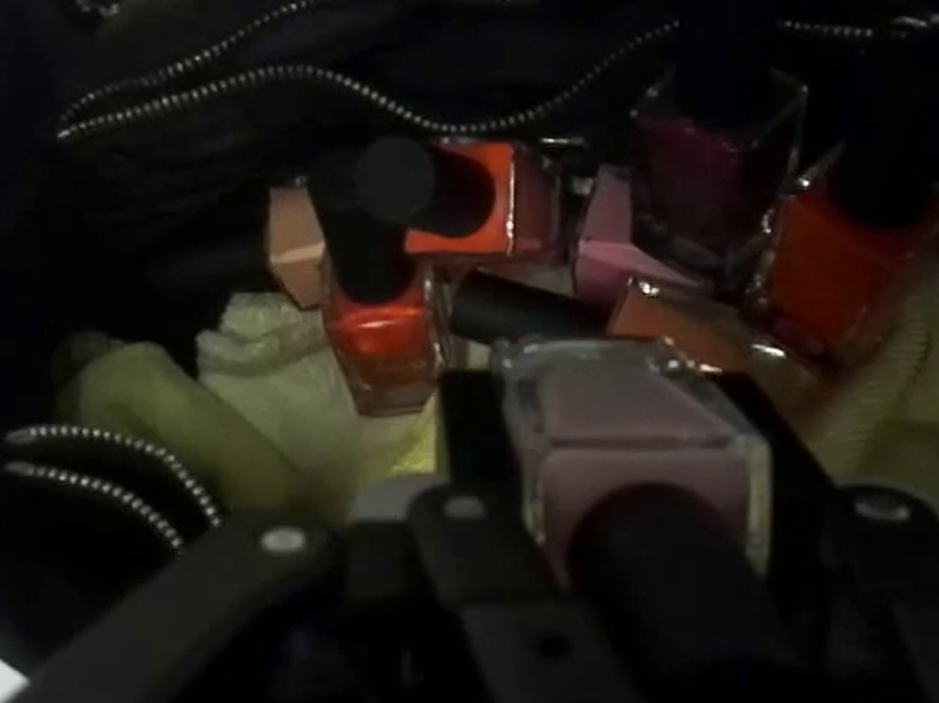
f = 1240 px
If the mauve nail polish bottle @ <719, 117> were pushed straight away from the black cap @ <426, 190>, which way would it move from the camera's view, right or left? right
Say the mauve nail polish bottle @ <719, 117> is blown leftward. Does it drift toward the middle or the edge of the image? the middle
